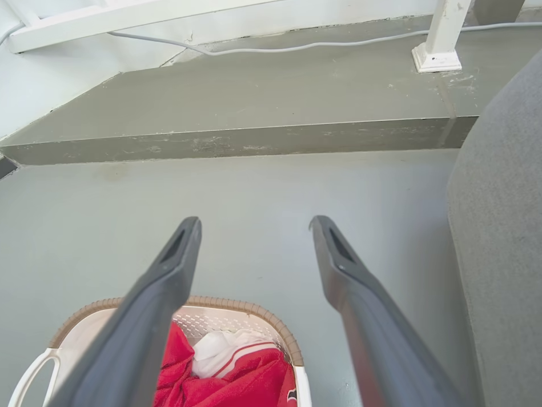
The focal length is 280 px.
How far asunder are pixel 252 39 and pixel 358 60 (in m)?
0.282

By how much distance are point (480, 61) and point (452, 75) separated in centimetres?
6.3

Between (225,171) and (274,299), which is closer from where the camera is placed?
(274,299)

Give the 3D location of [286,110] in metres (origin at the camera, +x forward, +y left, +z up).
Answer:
(0.524, -0.030, 0.173)

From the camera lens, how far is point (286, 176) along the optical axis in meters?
0.529

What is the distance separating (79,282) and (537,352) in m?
0.598

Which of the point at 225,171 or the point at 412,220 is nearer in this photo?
the point at 412,220

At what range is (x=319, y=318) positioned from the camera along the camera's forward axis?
38.6cm

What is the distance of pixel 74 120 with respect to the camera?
0.627 meters

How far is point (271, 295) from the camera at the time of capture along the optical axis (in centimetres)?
41.5

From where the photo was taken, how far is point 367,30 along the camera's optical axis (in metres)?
0.625

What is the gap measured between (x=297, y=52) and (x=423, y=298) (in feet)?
1.758

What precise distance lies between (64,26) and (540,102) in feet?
2.360

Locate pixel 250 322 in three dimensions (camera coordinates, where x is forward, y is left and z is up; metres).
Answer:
(0.301, 0.022, -0.128)

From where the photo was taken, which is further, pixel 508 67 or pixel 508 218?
pixel 508 67

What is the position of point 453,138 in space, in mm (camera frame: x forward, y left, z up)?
(488, -303, 108)

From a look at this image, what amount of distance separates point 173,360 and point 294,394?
0.481ft

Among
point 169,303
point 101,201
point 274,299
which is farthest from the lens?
point 101,201

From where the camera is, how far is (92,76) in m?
0.681

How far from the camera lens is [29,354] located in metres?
0.419

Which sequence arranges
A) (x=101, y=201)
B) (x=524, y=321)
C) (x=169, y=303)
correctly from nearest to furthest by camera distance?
1. (x=169, y=303)
2. (x=524, y=321)
3. (x=101, y=201)

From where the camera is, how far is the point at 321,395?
13.27 inches

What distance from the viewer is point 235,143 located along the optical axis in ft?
1.792
